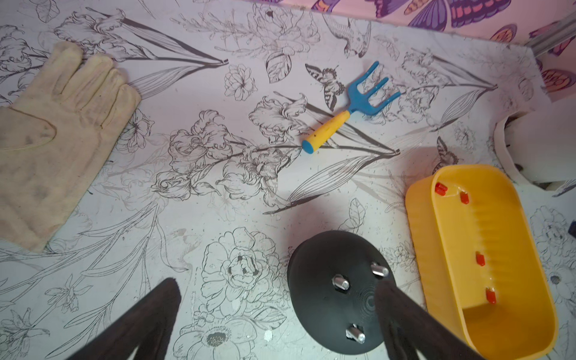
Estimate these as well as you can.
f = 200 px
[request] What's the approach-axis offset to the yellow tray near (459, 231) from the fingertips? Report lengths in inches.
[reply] 8.5 inches
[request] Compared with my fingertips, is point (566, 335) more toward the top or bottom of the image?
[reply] bottom
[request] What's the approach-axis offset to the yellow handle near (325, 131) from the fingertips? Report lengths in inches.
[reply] 10.2 inches
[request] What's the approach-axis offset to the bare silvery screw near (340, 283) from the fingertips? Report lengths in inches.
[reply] 2.3 inches
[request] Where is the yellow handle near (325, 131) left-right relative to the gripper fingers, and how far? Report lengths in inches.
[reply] right: 3.0 inches
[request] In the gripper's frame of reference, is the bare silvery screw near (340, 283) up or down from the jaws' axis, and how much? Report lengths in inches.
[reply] down: 2.9 inches
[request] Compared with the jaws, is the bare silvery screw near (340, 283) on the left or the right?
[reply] right
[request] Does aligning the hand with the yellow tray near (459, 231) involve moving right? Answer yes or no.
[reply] yes
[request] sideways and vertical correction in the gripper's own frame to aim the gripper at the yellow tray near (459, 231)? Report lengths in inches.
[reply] right: 12.6 inches, down: 6.1 inches
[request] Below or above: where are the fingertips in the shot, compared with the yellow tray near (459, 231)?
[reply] below
